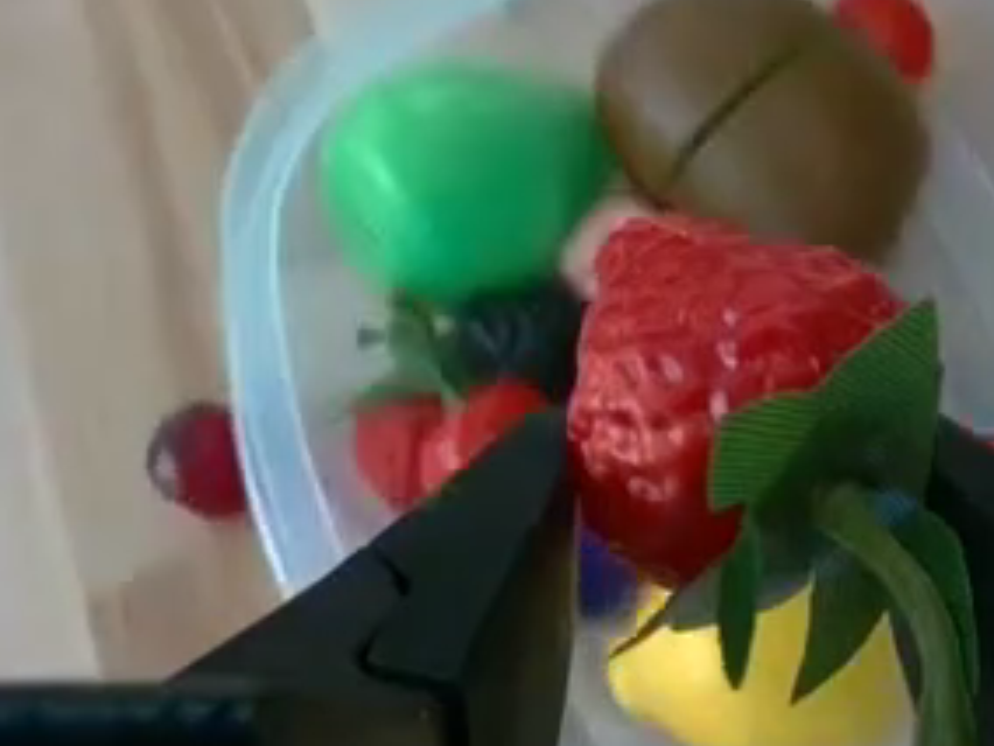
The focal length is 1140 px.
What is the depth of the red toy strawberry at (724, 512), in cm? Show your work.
Real size ~ 2.6 cm
Opposite edges: (598, 529), (921, 488)
Size in the image = sqrt((921 - 598)**2 + (529 - 488)**2) = 326 px
Depth = focal length * real size / size in the image = 1140 * 2.6 / 326 = 9.1 cm
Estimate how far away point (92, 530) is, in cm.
23.5
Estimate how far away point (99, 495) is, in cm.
23.7
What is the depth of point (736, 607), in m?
0.09
